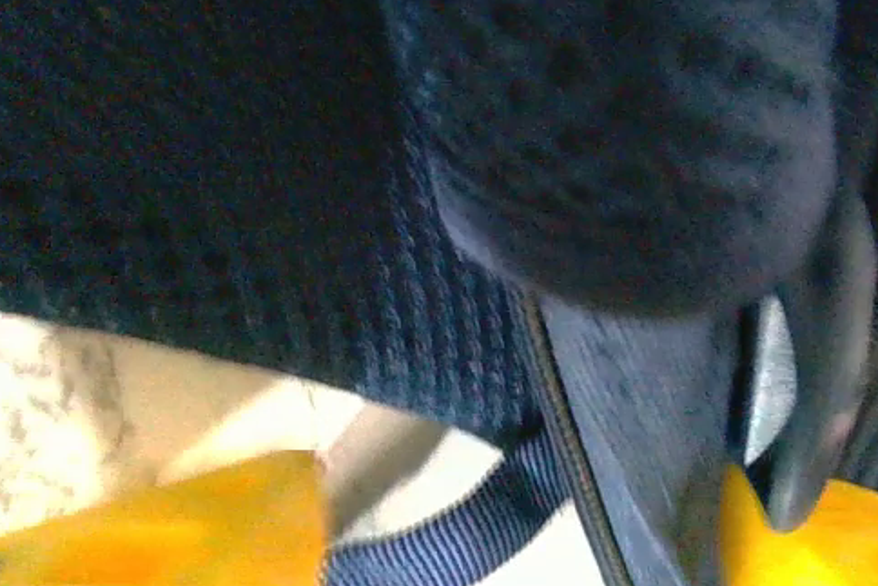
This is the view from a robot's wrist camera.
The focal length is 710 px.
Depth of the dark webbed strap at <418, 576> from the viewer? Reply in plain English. Estimated at 4.4 in.
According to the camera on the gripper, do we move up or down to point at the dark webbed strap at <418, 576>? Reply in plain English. Go down.
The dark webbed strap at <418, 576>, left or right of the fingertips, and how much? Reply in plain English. Around 0.6 in to the left.
